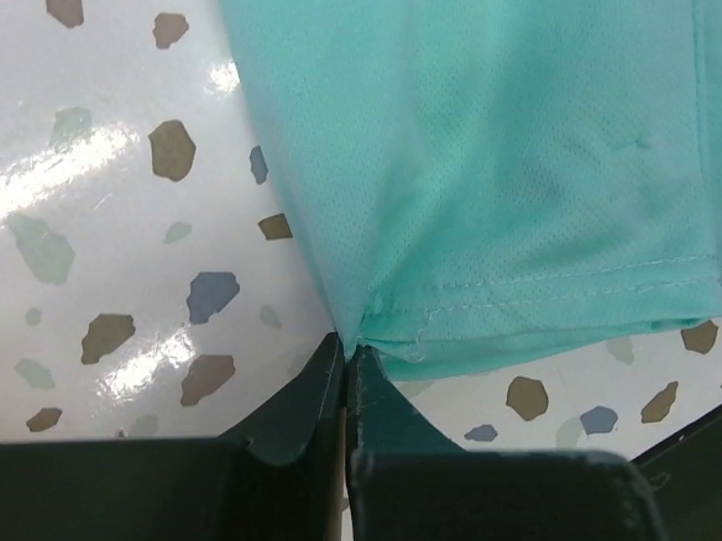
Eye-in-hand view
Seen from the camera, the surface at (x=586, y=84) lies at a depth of 5 in.
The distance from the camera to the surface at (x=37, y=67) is 5 in.
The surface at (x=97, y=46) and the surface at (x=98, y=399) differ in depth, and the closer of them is the surface at (x=97, y=46).
